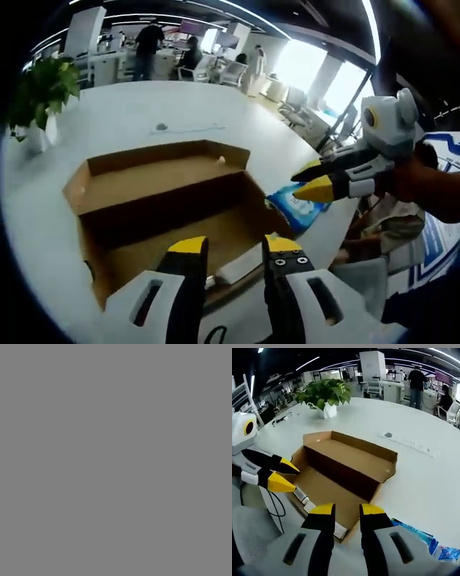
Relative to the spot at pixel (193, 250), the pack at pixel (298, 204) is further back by twenty-six centimetres.
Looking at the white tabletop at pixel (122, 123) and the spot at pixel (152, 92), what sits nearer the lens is the white tabletop at pixel (122, 123).
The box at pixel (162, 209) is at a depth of twenty centimetres.
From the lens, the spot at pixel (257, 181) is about forty centimetres away.
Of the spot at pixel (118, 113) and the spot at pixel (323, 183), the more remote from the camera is the spot at pixel (118, 113).
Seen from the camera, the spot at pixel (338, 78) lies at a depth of three hundred ten centimetres.
